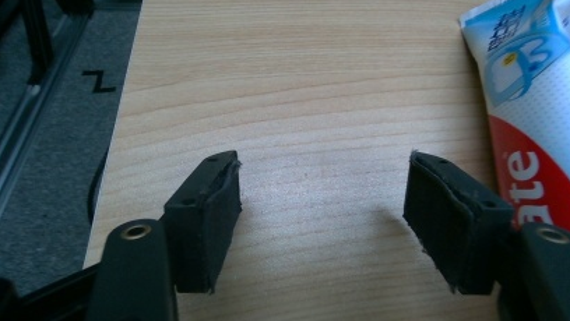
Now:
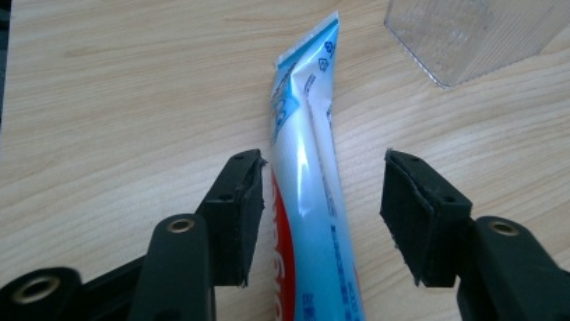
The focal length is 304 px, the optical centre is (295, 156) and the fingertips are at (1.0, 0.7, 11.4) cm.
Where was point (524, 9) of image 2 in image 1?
out of view
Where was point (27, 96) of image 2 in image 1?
[166, 4]
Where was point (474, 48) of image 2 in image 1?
out of view
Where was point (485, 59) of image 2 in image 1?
out of view
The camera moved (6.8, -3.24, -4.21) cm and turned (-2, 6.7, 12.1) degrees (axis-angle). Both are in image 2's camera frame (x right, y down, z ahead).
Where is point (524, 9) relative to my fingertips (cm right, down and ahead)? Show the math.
Match in image 1: out of view, so can't triangulate
Estimated depth: about 16.4 cm
Right of the camera: about 12.5 cm
Down from the camera: about -8.1 cm
Offset = (right, down, depth) - fingertips = (12.5, -8.1, 16.4) - (1.0, 0.7, 11.4) = (11.5, -8.8, 5.0) cm
Would the fingertips close on that exact spot? no
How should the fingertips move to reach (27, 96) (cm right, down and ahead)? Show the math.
Match in image 1: (166, 4)
Lens distortion: small
With the camera's turn undone = (166, 4) rotated by (2, -6.7, -12.1) degrees = (86, 17)
Shift in y = 17 - 96 = -79 px
Pixels from centre = 17 - 156 = -139 px
Depth = (focal length * move down - pixels from centre * move ahead) / shift = (304 * (-3.24) - (-139) * (-4.21)) / (-79) = (-984.96 - 585.19) / (-79) = -1570.15 / (-79) = 19.9 cm
Right of the camera: about -17.7 cm
Down from the camera: about -4.0 cm
Offset = (right, down, depth) - fingertips = (-17.7, -4.0, 19.9) - (1.0, 0.7, 11.4) = (-18.7, -4.7, 8.5) cm
Would the fingertips close on that exact spot? no
